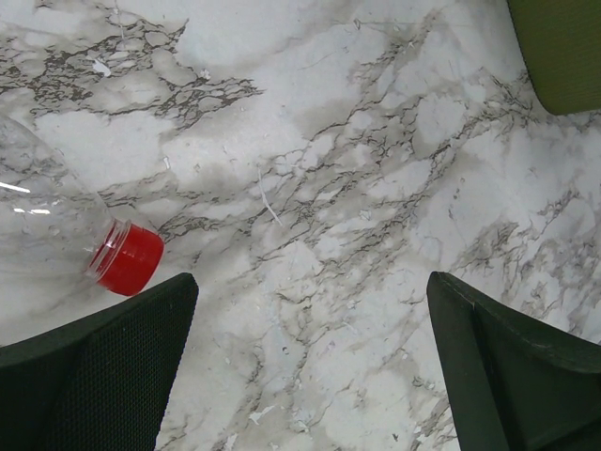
Operator: how far from the red cap near (x=129, y=272) are the gripper tips right now
[A] 8.8cm
[B] 4.1cm
Robot: [A]
